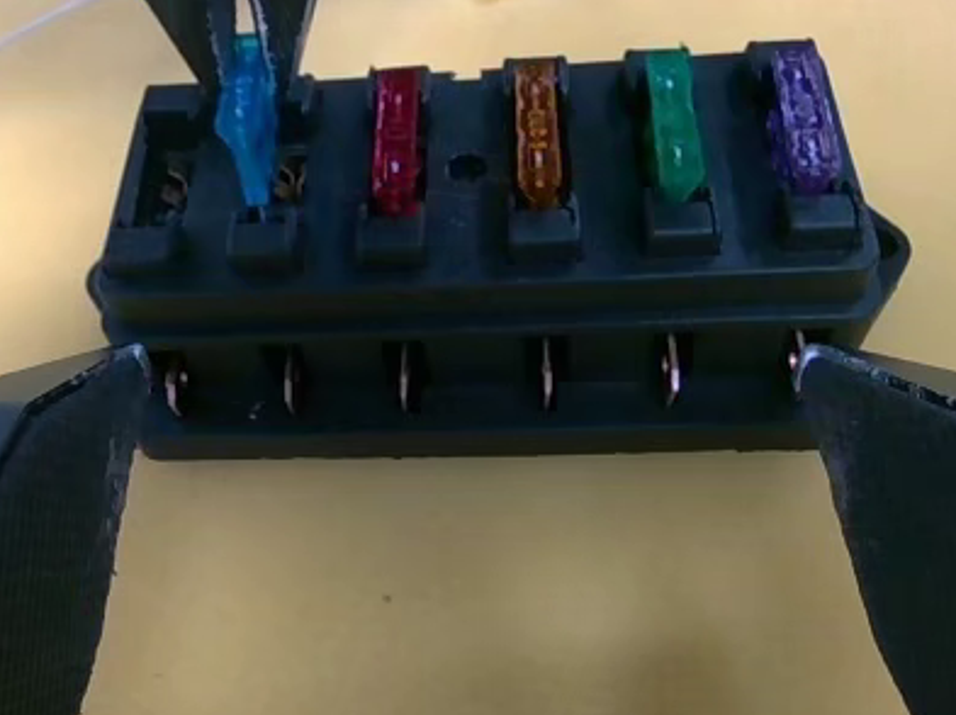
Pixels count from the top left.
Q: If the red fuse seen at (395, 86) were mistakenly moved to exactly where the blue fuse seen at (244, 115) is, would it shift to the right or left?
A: Left
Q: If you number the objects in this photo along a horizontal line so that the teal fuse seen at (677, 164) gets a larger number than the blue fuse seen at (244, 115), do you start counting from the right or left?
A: Left
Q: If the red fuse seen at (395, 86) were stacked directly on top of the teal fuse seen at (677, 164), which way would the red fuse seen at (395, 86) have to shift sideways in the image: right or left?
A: Right
